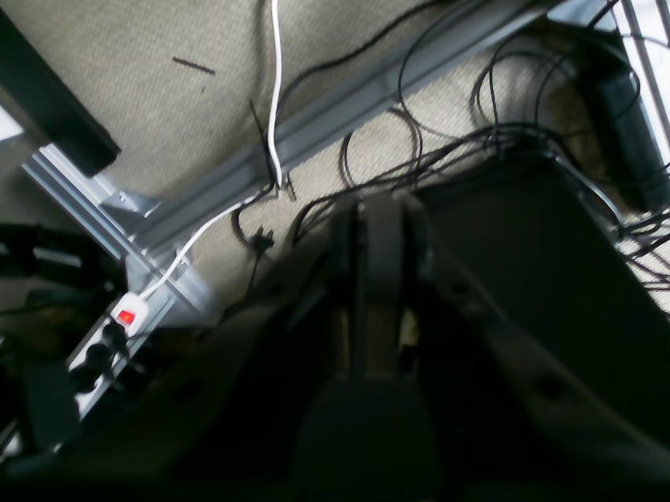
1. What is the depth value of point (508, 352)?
6.7cm
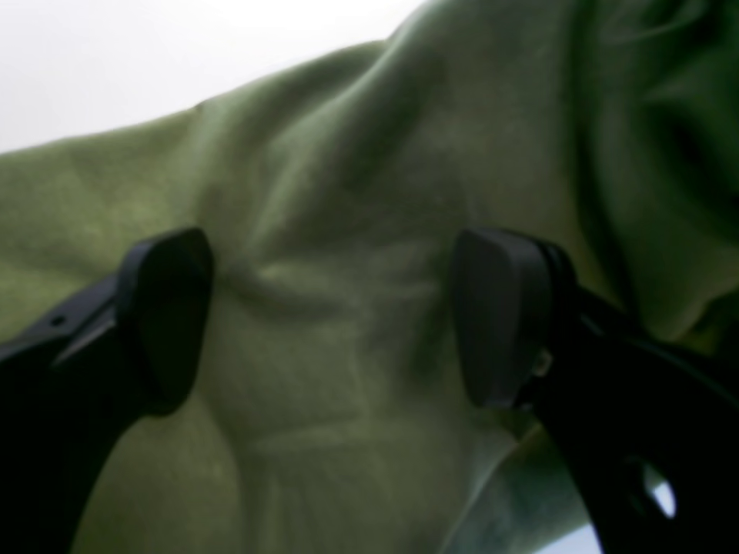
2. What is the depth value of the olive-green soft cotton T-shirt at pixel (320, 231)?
10.3cm
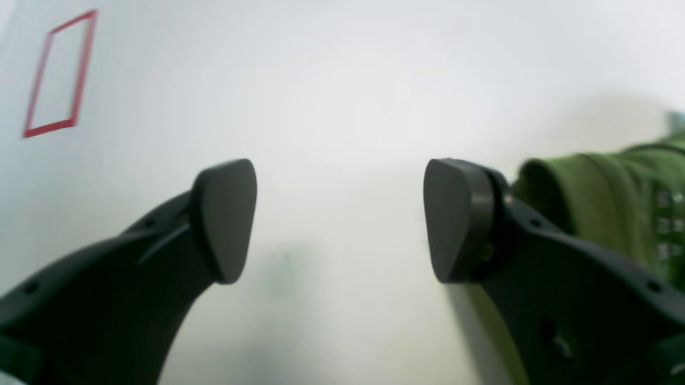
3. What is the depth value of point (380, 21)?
25.2cm
